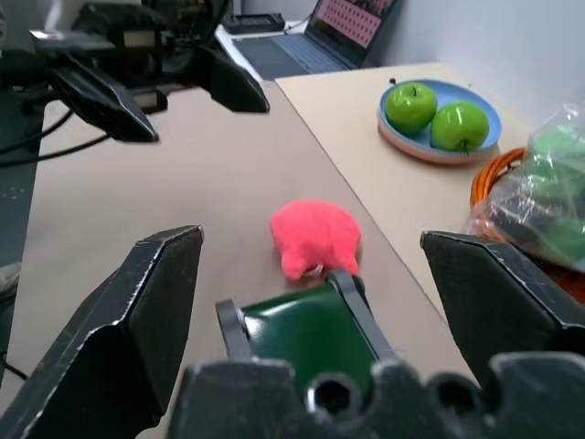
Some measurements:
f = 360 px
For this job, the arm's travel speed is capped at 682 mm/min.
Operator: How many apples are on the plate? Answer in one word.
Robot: Two
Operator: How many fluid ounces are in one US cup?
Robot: 8 fluid ounces
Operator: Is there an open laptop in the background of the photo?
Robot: Yes, an open laptop is in the background.
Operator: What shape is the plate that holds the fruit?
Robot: Round
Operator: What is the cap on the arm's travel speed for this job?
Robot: 682 mm/min
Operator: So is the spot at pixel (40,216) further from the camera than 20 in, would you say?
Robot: No
